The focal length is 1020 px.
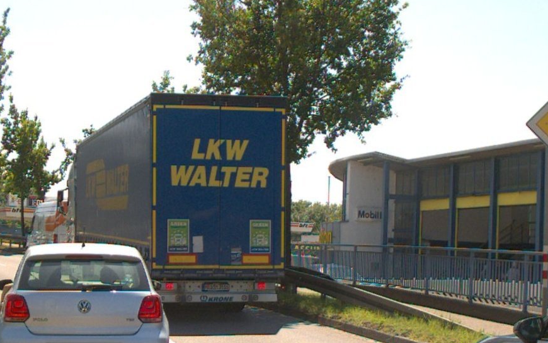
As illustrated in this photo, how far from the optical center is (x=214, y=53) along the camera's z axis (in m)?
24.3

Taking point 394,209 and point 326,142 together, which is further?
point 394,209

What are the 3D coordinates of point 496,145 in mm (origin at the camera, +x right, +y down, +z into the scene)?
(8792, -951, 41859)

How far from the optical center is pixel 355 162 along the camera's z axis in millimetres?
50536

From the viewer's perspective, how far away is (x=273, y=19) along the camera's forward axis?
83.5ft

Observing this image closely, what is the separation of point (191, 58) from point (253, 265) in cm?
877

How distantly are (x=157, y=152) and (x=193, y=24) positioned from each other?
8706 millimetres

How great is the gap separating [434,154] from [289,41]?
2517 cm

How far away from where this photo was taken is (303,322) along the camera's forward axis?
736 inches

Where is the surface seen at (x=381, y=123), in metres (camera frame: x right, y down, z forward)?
(2.45, -1.03, 23.93)

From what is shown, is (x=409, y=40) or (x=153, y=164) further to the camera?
(x=409, y=40)

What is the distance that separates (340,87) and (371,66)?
1.01m

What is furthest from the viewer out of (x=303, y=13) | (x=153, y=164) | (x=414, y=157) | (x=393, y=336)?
(x=414, y=157)

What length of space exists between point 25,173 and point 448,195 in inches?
995

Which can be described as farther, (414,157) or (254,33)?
(414,157)

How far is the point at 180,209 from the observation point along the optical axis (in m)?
18.4

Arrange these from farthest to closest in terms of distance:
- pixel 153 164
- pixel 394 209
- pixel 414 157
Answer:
1. pixel 394 209
2. pixel 414 157
3. pixel 153 164

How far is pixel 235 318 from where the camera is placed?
19293 mm

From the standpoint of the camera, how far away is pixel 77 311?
355 inches

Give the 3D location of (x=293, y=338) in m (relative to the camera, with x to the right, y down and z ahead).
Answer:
(0.30, 2.45, 15.70)

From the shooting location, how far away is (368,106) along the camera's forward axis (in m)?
23.7

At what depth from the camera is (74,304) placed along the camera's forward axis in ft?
29.6

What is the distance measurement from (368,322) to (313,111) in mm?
8458
